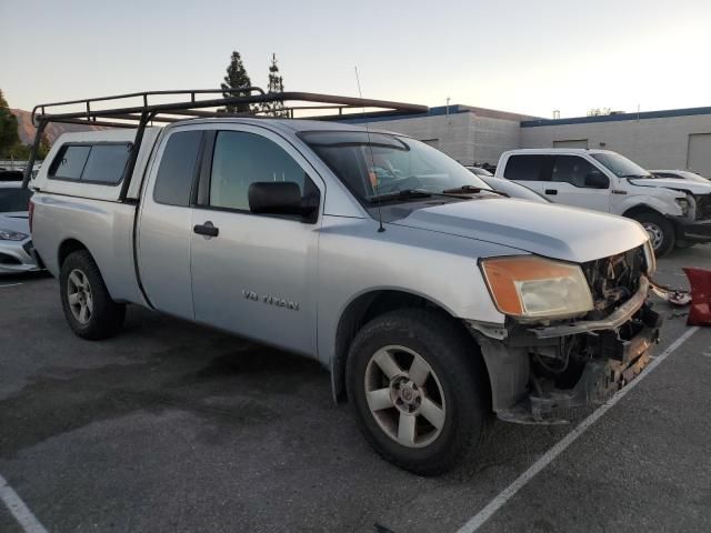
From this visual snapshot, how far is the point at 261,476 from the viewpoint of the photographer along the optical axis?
3.04m

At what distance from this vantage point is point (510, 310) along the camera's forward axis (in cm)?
258

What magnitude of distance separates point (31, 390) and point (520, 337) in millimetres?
3555

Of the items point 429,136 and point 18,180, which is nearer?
point 18,180

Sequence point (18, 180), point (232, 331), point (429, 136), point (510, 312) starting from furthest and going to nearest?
point (429, 136) → point (18, 180) → point (232, 331) → point (510, 312)

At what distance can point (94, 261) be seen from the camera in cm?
507

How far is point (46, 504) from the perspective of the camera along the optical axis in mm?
2820

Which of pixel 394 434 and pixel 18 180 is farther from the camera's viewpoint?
pixel 18 180

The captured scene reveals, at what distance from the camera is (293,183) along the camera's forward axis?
3.26 metres

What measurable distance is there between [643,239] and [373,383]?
1853 millimetres

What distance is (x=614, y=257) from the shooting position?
10.2 feet

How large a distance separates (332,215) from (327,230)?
0.09 m

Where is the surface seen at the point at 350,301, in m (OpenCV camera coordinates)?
(-0.03, 0.19, 3.15)

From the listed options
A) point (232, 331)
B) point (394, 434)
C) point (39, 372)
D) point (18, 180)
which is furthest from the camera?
point (18, 180)

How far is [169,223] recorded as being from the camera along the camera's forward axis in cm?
418

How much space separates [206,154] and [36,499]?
234cm

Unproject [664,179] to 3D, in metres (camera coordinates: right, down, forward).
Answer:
(5.83, -1.64, 10.94)

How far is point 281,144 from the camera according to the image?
3.62m

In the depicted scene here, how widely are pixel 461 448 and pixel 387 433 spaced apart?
44cm

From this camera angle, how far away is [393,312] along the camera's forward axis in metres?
3.01

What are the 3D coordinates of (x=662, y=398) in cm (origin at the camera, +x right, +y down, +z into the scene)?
(212, 91, 401)

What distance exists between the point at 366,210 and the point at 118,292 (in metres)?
2.69
